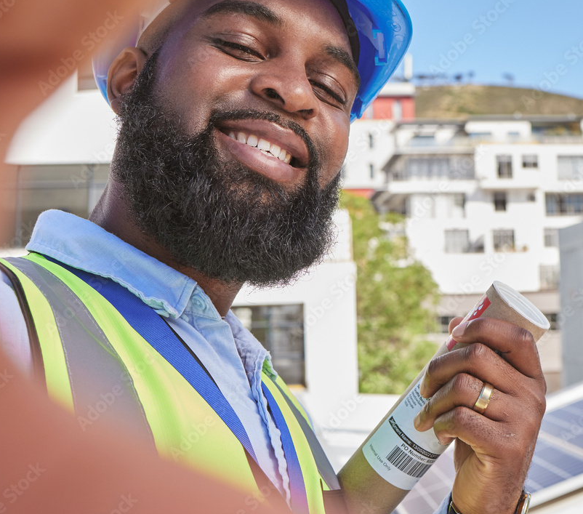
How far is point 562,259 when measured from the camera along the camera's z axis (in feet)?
71.2

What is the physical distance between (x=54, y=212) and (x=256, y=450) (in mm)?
646

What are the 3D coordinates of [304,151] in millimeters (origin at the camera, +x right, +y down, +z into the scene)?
(31, -243, 1362)

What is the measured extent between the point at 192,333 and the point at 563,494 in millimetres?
4056

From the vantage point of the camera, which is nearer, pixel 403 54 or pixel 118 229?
pixel 118 229

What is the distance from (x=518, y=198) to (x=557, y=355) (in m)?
12.6

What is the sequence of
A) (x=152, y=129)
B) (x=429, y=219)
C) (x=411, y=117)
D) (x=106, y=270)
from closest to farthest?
(x=106, y=270)
(x=152, y=129)
(x=429, y=219)
(x=411, y=117)

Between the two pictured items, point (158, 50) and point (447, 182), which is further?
point (447, 182)

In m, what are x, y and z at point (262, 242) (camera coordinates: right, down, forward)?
(-0.06, -0.03, 1.27)

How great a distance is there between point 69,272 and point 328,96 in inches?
31.3

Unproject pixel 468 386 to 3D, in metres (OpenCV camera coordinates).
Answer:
(0.34, 0.25, 1.14)

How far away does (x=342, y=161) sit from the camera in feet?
4.95

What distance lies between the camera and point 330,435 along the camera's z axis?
9089 mm

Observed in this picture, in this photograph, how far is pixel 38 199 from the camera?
375 inches

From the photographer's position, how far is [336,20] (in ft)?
4.84

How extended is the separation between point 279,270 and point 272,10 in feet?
1.96

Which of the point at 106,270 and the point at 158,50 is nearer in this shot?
the point at 106,270

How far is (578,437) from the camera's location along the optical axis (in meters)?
5.63

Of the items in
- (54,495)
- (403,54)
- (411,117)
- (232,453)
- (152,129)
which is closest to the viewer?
(54,495)

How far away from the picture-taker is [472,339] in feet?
4.04

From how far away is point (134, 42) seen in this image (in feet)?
4.68

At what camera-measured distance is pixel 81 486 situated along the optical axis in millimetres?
250

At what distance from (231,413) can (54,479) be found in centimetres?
65
